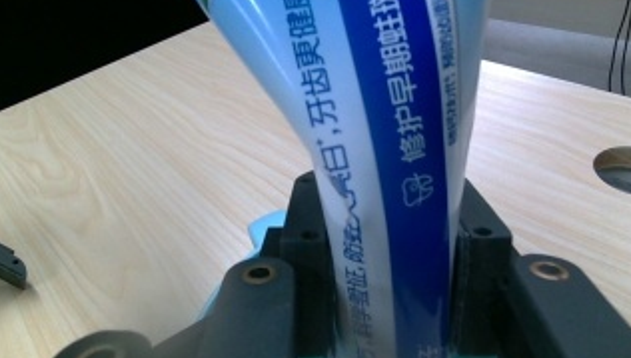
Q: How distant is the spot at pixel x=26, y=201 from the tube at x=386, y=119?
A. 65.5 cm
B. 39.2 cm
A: B. 39.2 cm
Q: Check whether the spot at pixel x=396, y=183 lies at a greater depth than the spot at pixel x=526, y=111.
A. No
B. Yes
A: A. No
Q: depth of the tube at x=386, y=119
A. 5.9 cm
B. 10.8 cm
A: A. 5.9 cm
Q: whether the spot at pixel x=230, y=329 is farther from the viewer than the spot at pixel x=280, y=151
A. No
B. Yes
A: A. No
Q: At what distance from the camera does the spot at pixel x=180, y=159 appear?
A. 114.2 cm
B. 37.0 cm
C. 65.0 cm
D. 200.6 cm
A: B. 37.0 cm
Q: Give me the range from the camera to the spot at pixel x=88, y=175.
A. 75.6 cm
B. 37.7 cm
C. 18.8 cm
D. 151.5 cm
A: B. 37.7 cm
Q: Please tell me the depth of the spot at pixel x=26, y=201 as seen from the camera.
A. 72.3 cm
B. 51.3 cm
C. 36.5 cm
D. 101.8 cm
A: C. 36.5 cm
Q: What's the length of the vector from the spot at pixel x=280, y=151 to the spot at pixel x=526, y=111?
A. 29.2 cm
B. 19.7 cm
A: B. 19.7 cm
